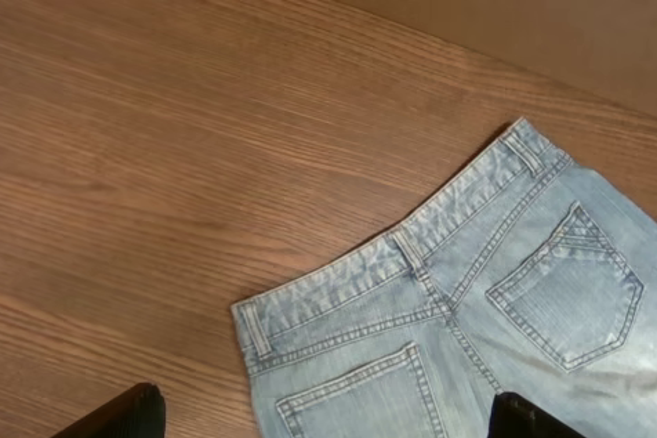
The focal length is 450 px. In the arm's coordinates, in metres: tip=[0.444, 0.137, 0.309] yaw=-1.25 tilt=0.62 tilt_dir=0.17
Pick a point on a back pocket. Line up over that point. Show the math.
Back pocket: at (569, 296)
Where the gripper would land: (290, 339)
Gap right in the image ≈ 0.268 m
Gap up in the image ≈ 0.043 m
Image right, in the arm's axes = (cos(yaw), sin(yaw)) = (cos(-1.25), sin(-1.25)) = (0.315, -0.949)
Image up, in the arm's axes = (-sin(yaw), cos(yaw)) = (0.949, 0.315)
Move = gap right × image right + gap up × image up = 0.268 × (0.315, -0.949) + 0.043 × (0.949, 0.315) = (0.125, -0.241) m
Goal = tip + move = (0.444, 0.137) + (0.125, -0.241) = (0.569, -0.104) m
Distance to move = √(0.125² + (-0.241)²) = 0.271 m
Lined up before the move (within 0.02 m)? 0.271 ≥ 0.02, so no
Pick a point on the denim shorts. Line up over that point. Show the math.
Denim shorts: at (526, 292)
Where the gripper would land: (290, 339)
Gap right in the image ≈ 0.225 m
Gap up in the image ≈ 0.045 m
Image right, in the arm's axes = (cos(yaw), sin(yaw)) = (cos(-1.25), sin(-1.25)) = (0.315, -0.949)
Image up, in the arm's axes = (-sin(yaw), cos(yaw)) = (0.949, 0.315)
Move = gap right × image right + gap up × image up = 0.225 × (0.315, -0.949) + 0.045 × (0.949, 0.315) = (0.114, -0.199) m
Goal = tip + move = (0.444, 0.137) + (0.114, -0.199) = (0.558, -0.062) m
Distance to move = √(0.114² + (-0.199)²) = 0.229 m
Lined up before the move (within 0.02 m)? 0.229 ≥ 0.02, so no
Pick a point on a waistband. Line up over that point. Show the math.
Waistband: at (280, 310)
Where the gripper would land: (290, 339)
Gap right in the image ≈ -0.010 m
Gap up in the image ≈ 0.025 m
Image right, in the arm's axes = (cos(yaw), sin(yaw)) = (cos(-1.25), sin(-1.25)) = (0.315, -0.949)
Image up, in the arm's axes = (-sin(yaw), cos(yaw)) = (0.949, 0.315)
Move = gap right × image right + gap up × image up = -0.010 × (0.315, -0.949) + 0.025 × (0.949, 0.315) = (0.021, 0.017) m
Goal = tip + move = (0.444, 0.137) + (0.021, 0.017) = (0.465, 0.154) m
Distance to move = √(0.021² + 0.017²) = 0.027 m
Lined up before the move (within 0.02 m)? 0.027 ≥ 0.02, so no
